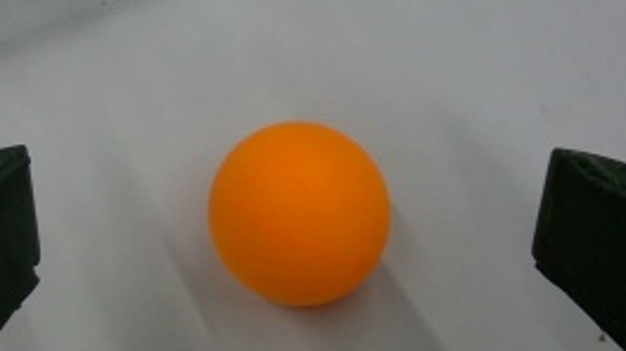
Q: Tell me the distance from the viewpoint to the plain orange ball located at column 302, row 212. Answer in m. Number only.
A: 0.097
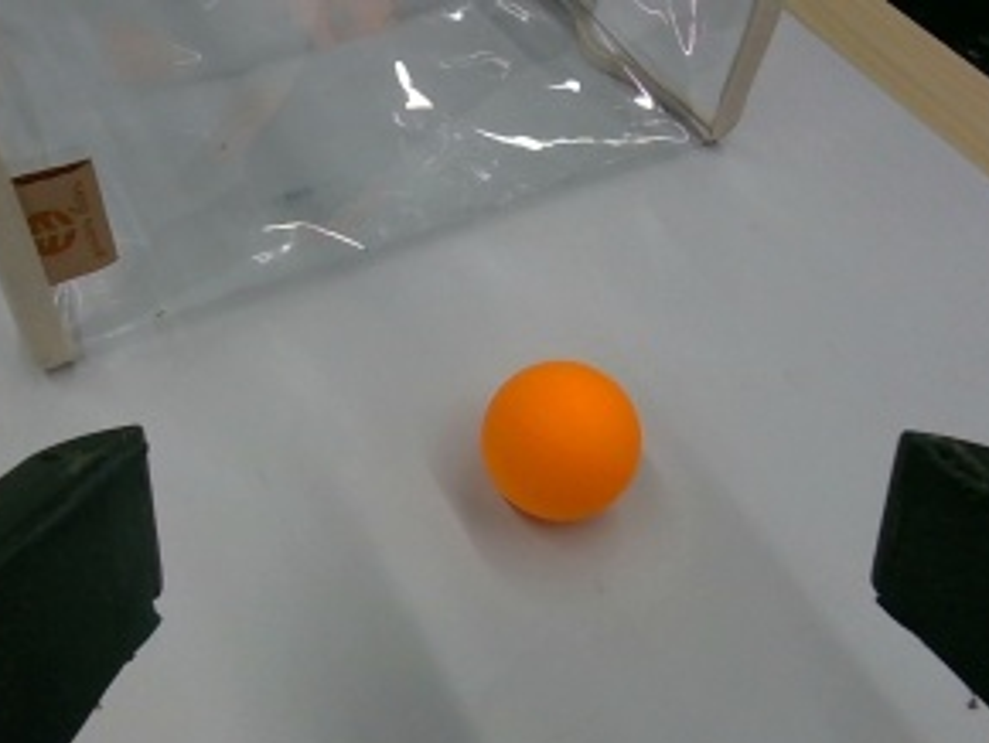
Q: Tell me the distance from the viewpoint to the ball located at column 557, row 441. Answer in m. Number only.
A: 0.170
